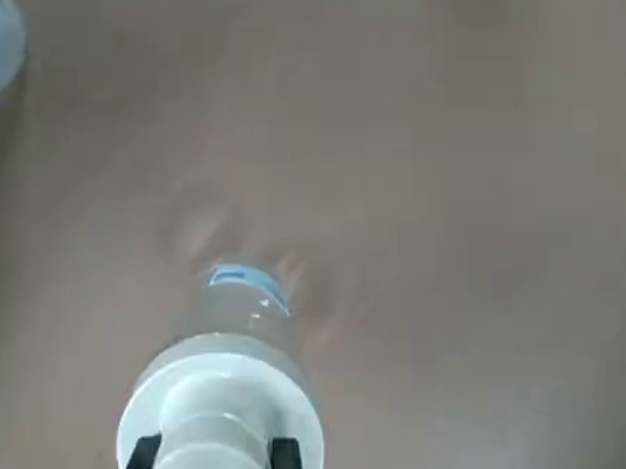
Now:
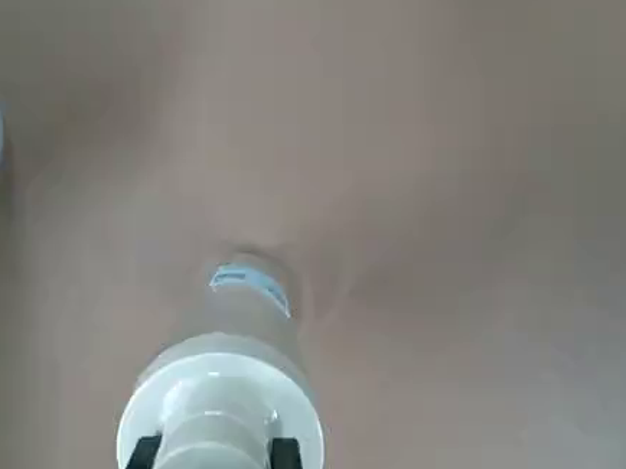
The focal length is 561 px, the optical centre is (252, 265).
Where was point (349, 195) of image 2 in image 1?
[316, 182]
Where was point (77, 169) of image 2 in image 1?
[79, 101]
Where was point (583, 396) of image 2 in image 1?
[479, 407]
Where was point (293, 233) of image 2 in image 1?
[259, 204]
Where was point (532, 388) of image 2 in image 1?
[437, 391]
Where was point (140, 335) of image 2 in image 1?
[102, 264]
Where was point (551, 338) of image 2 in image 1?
[463, 350]
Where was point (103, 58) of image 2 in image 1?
[125, 7]
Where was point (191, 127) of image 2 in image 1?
[190, 89]
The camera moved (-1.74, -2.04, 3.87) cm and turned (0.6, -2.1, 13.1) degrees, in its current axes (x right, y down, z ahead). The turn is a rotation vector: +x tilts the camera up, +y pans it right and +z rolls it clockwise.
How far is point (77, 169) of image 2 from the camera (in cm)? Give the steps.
Same point in image 1: (79, 101)
Lens distortion: small
Without the rotation = (79, 101) rotated by (-0.6, 2.1, -13.1) degrees = (70, 150)
Parallax in y = 150 - 169 = -19 px
Pixels from centre = 150 - 265 = -115 px
Depth = (focal length × move down - pixels from centre × move ahead) / parallax = (561 × (-2.04) - (-115) × 3.87) / (-19) = (-1144.44 - (-445.05)) / (-19) = -699.39 / (-19) = 36.8 cm
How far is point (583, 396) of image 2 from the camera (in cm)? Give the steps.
Same point in image 1: (479, 407)
Lens distortion: small
Without the rotation = (479, 407) rotated by (-0.6, 2.1, -13.1) degrees = (531, 357)
Parallax in x = 531 - 583 = -52 px
Pixels from centre = 531 - 252 = 279 px
Depth = (focal length × move right - pixels from centre × move ahead) / parallax = (561 × (-1.74) - 279 × 3.87) / (-52) = (-976.14 - 1079.73) / (-52) = -2055.87 / (-52) = 39.5 cm
